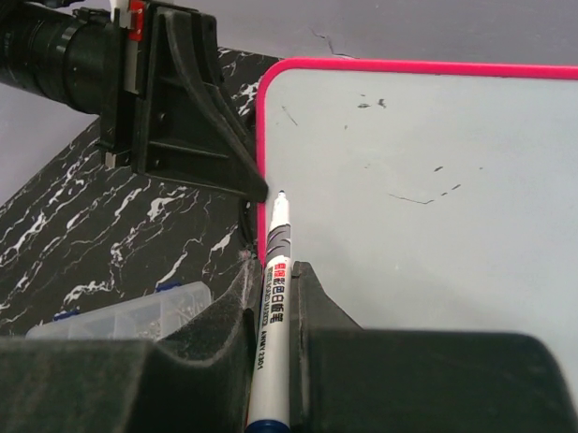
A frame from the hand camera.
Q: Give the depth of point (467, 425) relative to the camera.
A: 2.9 cm from the camera.
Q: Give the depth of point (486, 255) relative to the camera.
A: 21.6 cm from the camera.
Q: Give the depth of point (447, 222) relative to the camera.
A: 21.9 cm from the camera.
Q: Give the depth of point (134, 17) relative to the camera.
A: 21.9 cm from the camera.
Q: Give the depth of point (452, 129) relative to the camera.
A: 20.3 cm from the camera.
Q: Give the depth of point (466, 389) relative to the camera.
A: 3.0 cm from the camera.
